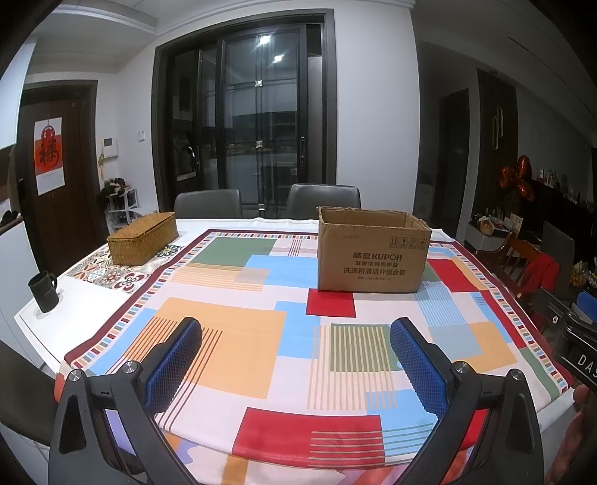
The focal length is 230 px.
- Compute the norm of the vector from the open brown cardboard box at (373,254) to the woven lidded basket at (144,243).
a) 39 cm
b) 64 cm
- b) 64 cm
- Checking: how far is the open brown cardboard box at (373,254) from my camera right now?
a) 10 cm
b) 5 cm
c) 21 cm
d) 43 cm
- d) 43 cm
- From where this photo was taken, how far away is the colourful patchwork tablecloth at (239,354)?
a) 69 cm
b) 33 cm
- b) 33 cm
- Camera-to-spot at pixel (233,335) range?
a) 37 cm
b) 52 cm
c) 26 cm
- a) 37 cm
